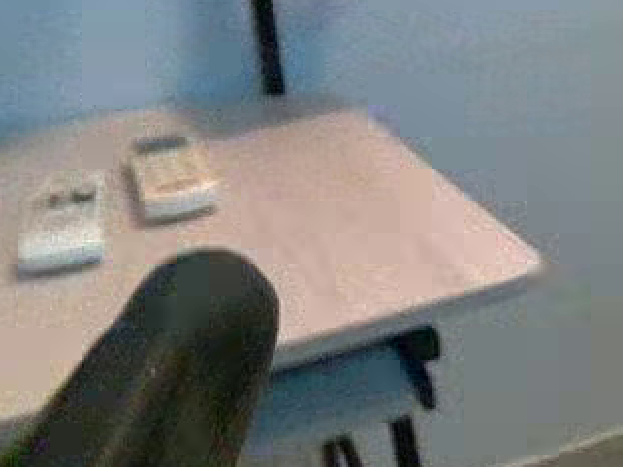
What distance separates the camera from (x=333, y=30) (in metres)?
0.79

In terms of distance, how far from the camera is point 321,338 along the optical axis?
425 mm

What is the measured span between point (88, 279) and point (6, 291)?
4.9 centimetres

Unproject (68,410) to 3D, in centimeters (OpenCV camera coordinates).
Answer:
(-2.0, 1.5, 7.1)

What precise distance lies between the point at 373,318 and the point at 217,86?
17.01 inches

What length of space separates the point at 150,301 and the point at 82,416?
2.0 cm

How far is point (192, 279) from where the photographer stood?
93 millimetres

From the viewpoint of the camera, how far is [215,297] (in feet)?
0.29

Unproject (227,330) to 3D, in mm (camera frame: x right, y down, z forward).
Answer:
(-9, 10, 87)

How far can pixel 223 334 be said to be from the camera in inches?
3.40

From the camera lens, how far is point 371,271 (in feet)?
1.56

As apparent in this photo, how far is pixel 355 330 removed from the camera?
429 mm

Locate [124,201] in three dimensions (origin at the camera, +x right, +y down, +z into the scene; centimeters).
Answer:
(-13.2, -2.3, 59.5)

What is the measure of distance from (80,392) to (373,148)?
1.938 ft

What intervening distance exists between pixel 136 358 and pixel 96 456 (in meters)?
0.01

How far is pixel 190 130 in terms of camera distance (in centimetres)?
72.9

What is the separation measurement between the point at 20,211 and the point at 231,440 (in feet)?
1.82

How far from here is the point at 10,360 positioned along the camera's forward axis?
440 mm
